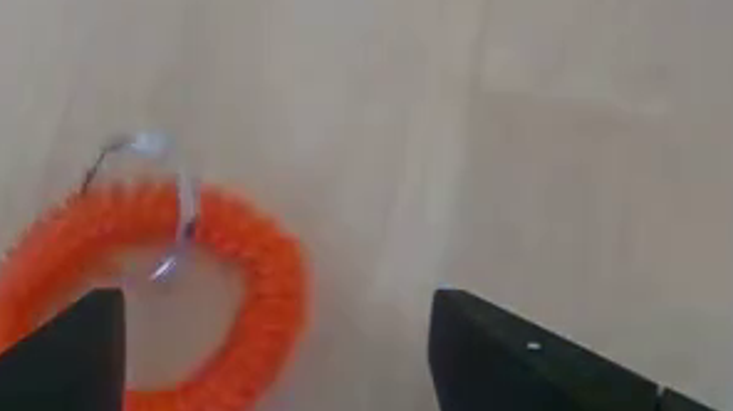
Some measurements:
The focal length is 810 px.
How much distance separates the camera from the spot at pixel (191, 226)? Close to 5.2 inches.
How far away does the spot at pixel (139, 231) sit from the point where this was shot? About 5.1 inches from the camera.
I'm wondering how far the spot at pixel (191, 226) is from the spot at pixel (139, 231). Around 0.3 inches.
